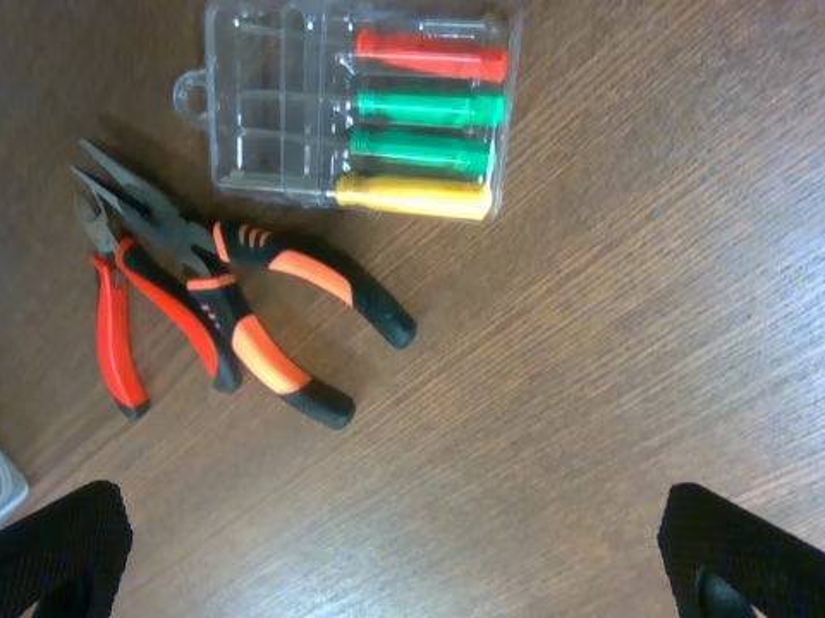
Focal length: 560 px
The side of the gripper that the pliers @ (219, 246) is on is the left.
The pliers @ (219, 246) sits 23 centimetres from the camera.
